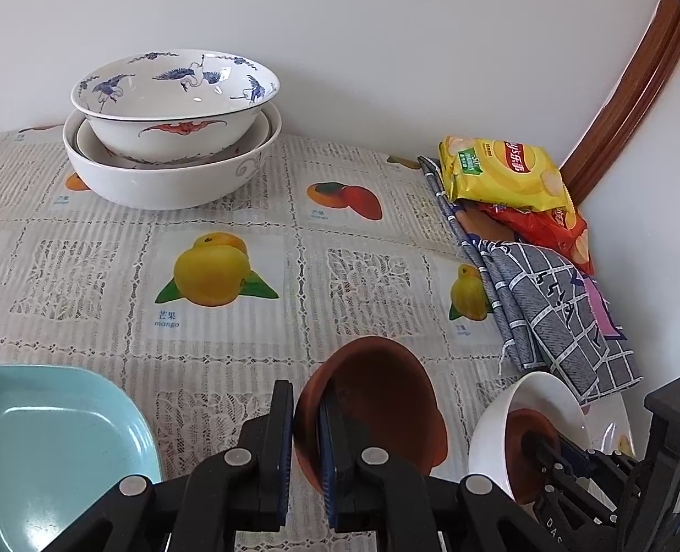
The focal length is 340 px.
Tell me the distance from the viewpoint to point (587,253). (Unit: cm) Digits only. 40.6
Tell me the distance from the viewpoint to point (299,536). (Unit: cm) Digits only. 15.4
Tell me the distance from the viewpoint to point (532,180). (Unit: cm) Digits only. 37.2
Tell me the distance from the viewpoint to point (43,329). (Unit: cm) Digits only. 16.2
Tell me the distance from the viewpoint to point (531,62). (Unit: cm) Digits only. 38.1
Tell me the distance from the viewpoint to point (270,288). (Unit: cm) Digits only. 25.0
